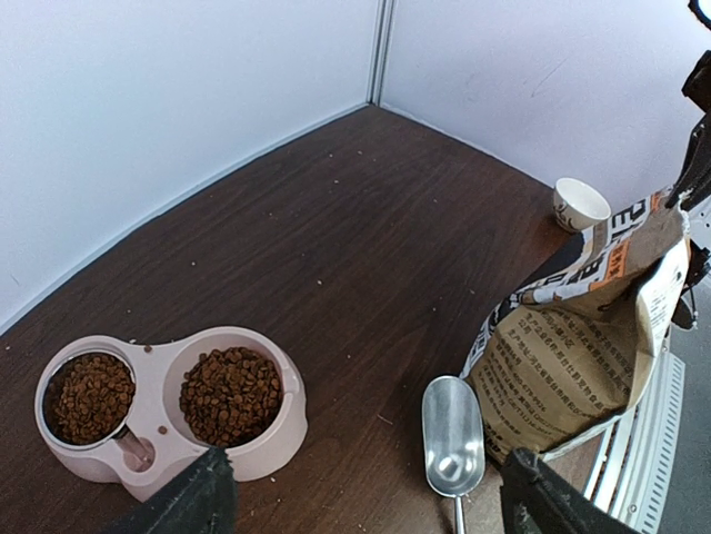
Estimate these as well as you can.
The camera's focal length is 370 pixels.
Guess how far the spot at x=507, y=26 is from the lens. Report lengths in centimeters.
approx. 61.6cm

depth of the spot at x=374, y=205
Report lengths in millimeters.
approx. 597mm

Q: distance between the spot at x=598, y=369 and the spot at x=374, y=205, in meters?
approx. 0.440m

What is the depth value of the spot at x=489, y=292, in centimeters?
approx. 50.3cm

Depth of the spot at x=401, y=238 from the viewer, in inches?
approx. 21.8in

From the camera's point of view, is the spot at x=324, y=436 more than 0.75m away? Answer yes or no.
no

